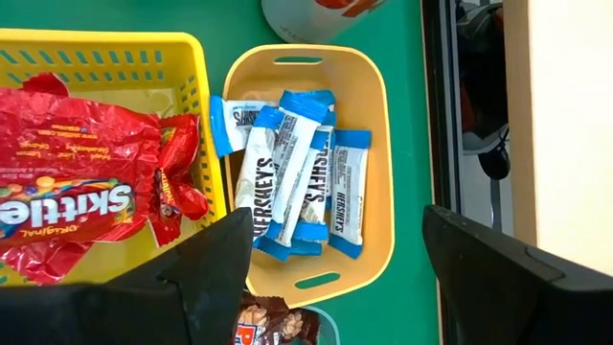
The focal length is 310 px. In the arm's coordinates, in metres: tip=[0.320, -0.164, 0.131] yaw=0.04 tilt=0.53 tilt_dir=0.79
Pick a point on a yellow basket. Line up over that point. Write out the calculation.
Yellow basket: pixel (115, 57)
Going straight down, the gripper lands at: (266, 202)
Offset right in the image ≈ -0.080 m
Offset up in the image ≈ 0.076 m
Image right, in the arm's axes = (cos(yaw), sin(yaw)) = (cos(0.04), sin(0.04)) = (0.999, 0.040)
Image up, in the arm's axes = (-sin(yaw), cos(yaw)) = (-0.040, 0.999)
Move = offset right × image right + offset up × image up = -0.080 × (0.999, 0.040) + 0.076 × (-0.040, 0.999) = (-0.083, 0.073) m
Goal = tip + move = (0.320, -0.164) + (-0.083, 0.073) = (0.237, -0.091) m
Length of the move = √((-0.083)² + 0.073²) = 0.111 m
Lined up already (within 0.02 m)? 0.111 ≥ 0.02, so no
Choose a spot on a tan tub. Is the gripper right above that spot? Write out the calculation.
Tan tub: pixel (376, 144)
Going straight down, the gripper lands at: (266, 202)
Offset right in the image ≈ 0.078 m
Offset up in the image ≈ 0.037 m
Image right, in the arm's axes = (cos(yaw), sin(yaw)) = (cos(0.04), sin(0.04)) = (0.999, 0.040)
Image up, in the arm's axes = (-sin(yaw), cos(yaw)) = (-0.040, 0.999)
Move = offset right × image right + offset up × image up = 0.078 × (0.999, 0.040) + 0.037 × (-0.040, 0.999) = (0.076, 0.040) m
Goal = tip + move = (0.320, -0.164) + (0.076, 0.040) = (0.396, -0.124) m
Length of the move = √(0.076² + 0.040²) = 0.086 m
Lined up (within 0.02 m)? 0.086 ≥ 0.02, so no
